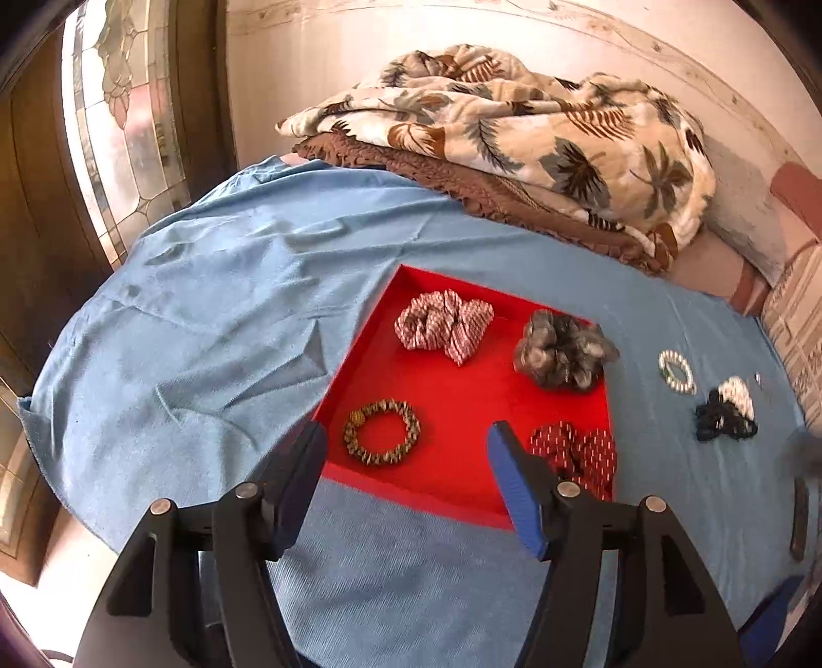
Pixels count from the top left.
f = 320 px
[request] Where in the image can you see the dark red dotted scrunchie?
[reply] x=578, y=455
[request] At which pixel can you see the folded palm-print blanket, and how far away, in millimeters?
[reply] x=514, y=134, 442mm
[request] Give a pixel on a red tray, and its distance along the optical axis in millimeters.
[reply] x=463, y=494, 216mm
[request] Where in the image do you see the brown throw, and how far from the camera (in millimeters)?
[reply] x=488, y=190, 518mm
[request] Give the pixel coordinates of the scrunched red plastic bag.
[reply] Scrunched red plastic bag not visible.
